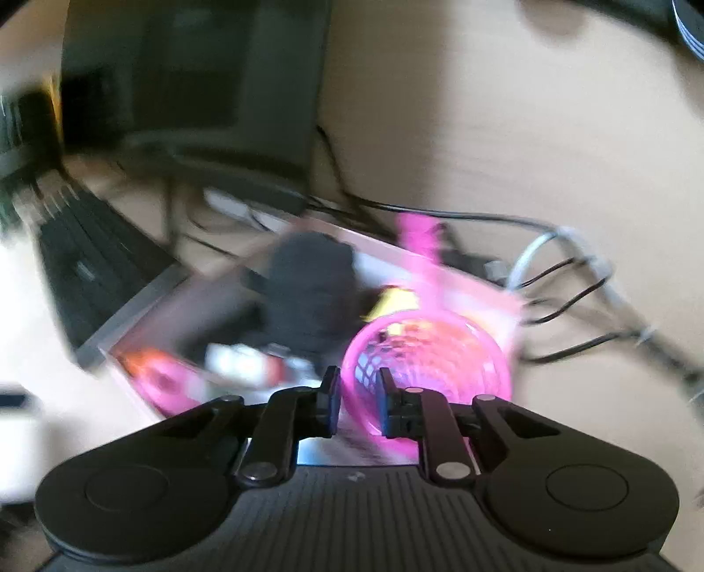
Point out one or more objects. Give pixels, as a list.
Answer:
- pink basket (424, 352)

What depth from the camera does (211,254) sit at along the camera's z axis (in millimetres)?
342

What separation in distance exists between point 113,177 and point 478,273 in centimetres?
66.8

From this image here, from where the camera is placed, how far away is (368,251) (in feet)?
0.859

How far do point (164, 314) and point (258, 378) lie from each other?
0.242 ft

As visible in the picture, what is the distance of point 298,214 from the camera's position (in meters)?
0.232

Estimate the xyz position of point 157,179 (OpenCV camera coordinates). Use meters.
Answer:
(-0.338, -0.200, 0.449)

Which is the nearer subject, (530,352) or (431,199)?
(530,352)

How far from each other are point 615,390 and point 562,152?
22.4 cm

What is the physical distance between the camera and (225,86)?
0.693ft

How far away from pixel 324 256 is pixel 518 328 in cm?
13.4

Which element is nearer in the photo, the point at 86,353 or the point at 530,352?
the point at 86,353

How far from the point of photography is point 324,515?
0.046 metres

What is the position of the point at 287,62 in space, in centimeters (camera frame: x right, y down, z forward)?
(-4.9, -16.1, 17.7)

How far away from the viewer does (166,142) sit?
0.937ft

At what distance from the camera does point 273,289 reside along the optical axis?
0.659ft

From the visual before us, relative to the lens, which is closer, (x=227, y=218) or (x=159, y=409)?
(x=159, y=409)

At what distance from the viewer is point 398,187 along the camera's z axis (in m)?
0.339
